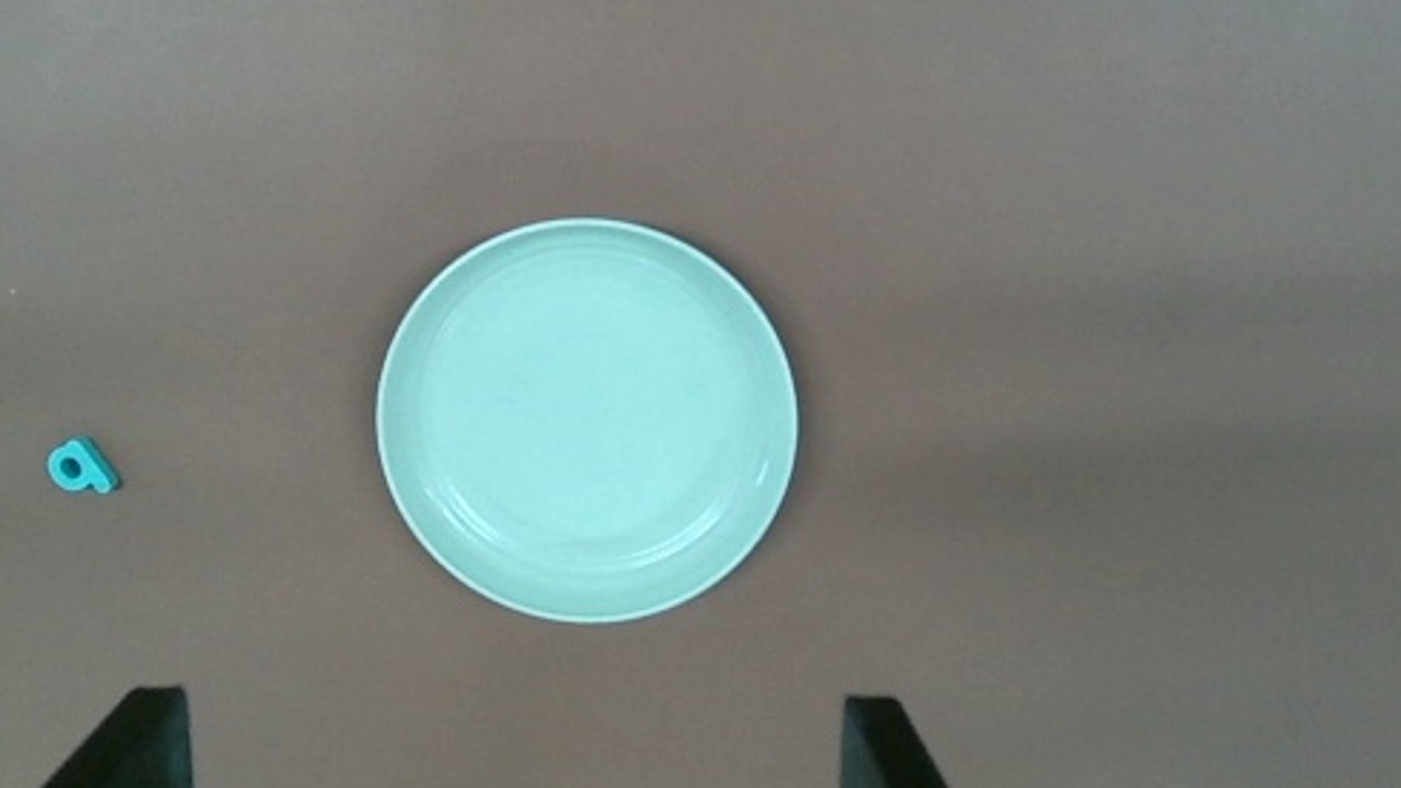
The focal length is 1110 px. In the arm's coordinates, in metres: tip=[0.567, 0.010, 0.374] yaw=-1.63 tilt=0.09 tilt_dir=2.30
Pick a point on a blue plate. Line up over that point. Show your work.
Blue plate: at (583, 396)
Going straight down, the gripper lands at: (620, 301)
Error right in the image ≈ -0.018 m
Error up in the image ≈ -0.047 m
Image right, in the arm's axes = (cos(yaw), sin(yaw)) = (cos(-1.63), sin(-1.63)) = (-0.059, -0.998)
Image up, in the arm's axes = (-sin(yaw), cos(yaw)) = (0.998, -0.059)
Move = error right · image right + error up · image up = -0.018 · (-0.059, -0.998) + (-0.047) · (0.998, -0.059) = (-0.046, 0.021) m
Goal = tip + move = (0.567, 0.010) + (-0.046, 0.021) = (0.521, 0.031) m
Distance to move = √((-0.046)² + 0.021²) = 0.051 m
Lined up to begin with (within 0.02 m)? 0.051 ≥ 0.02, so no
